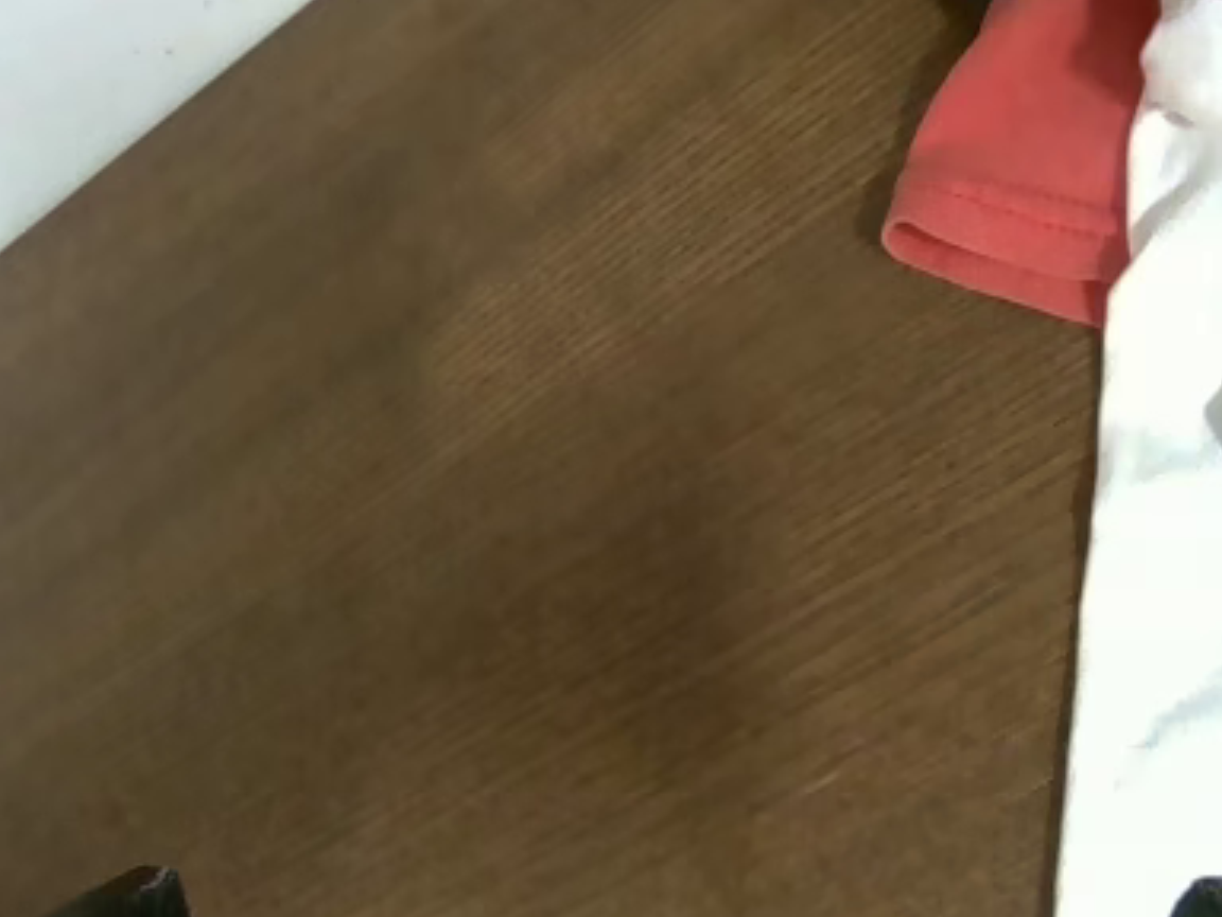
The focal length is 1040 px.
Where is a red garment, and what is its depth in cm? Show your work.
Pixel: (1010, 199)
Opposite edges: (938, 99), (1125, 152)
Apparent size = √((1125 - 938)² + (152 - 99)²) = 194 px
Real size ≈ 3.8 cm
Depth = focal length × real size / apparent size = 1040 × 3.8 / 194 = 20.4 cm
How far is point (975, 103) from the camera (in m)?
0.205
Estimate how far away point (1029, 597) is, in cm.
19.7
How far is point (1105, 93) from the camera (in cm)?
19.8
